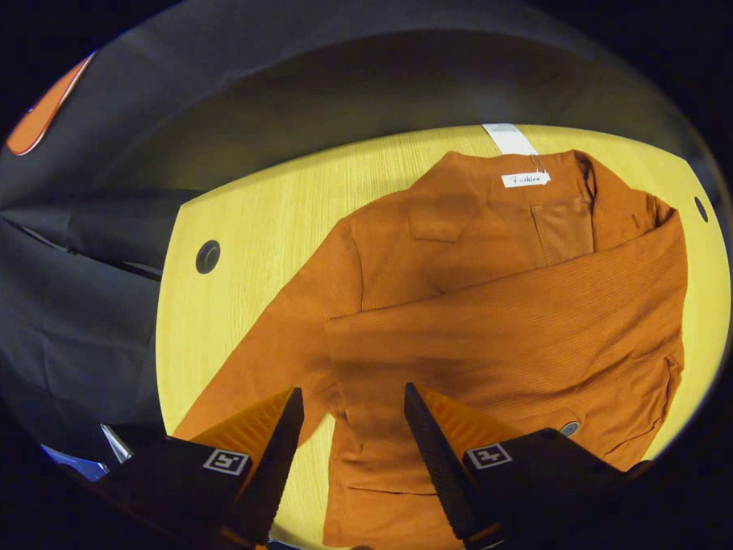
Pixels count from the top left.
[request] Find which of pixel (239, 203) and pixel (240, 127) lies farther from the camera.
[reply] Pixel (239, 203)
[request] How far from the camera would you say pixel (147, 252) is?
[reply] 43.6 cm
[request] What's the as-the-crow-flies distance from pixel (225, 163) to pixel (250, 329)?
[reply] 25.4 cm
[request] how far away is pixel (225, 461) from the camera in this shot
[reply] 5.5 cm
